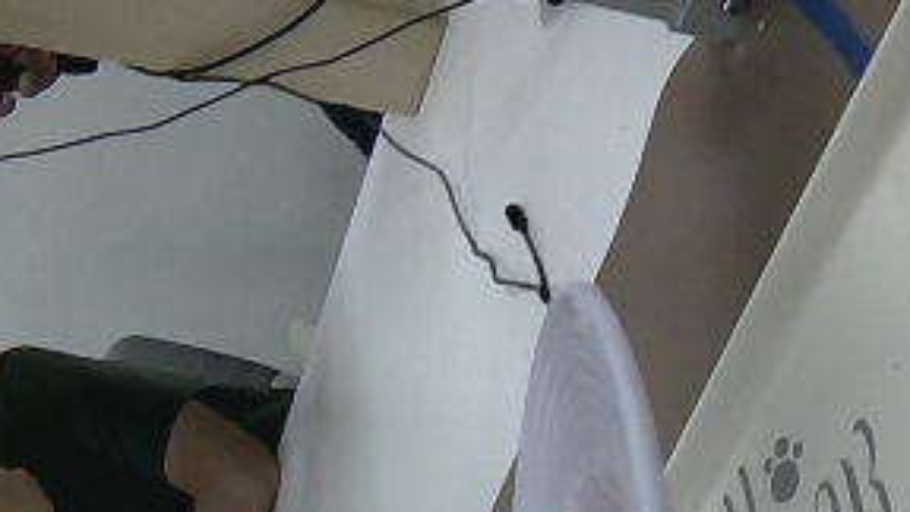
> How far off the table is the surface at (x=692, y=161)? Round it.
about 0cm
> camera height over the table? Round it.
about 23cm
